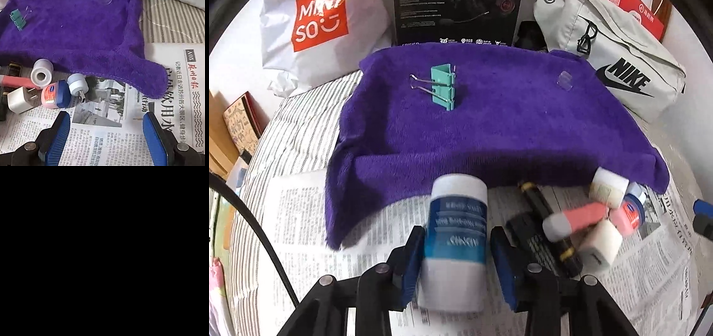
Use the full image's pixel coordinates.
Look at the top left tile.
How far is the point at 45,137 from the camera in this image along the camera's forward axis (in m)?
0.086

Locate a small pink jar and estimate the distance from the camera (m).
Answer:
(55, 95), 0.193 m

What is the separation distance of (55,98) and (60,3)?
244 millimetres

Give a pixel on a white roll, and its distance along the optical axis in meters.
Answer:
[42, 70], 0.202 meters

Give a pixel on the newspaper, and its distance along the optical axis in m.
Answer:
(103, 158), 0.161 m

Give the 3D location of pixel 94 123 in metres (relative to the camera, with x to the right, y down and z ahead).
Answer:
(-0.009, 0.048, 0.187)

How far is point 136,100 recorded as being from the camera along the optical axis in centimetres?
19.1

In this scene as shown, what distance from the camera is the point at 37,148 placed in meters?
0.076

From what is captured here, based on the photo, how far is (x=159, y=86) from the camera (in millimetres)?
172

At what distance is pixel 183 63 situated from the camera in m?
0.195

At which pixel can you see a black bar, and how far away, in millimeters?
[5, 95], 214 millimeters

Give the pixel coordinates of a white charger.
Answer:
[20,98]

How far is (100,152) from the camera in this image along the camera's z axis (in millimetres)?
166

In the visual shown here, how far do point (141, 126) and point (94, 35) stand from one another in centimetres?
15.8

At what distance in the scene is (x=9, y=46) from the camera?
0.293 m

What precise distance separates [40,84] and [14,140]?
0.089 m

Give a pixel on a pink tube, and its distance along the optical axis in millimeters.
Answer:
[16, 82], 215 millimeters

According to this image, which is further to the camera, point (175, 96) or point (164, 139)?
point (175, 96)

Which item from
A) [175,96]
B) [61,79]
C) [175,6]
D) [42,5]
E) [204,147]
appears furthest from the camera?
[42,5]

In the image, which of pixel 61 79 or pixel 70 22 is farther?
pixel 70 22

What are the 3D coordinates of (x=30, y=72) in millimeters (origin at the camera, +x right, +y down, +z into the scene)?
(-119, -16, 247)

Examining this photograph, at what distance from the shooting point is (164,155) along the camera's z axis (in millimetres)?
72

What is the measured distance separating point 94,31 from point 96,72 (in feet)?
0.285
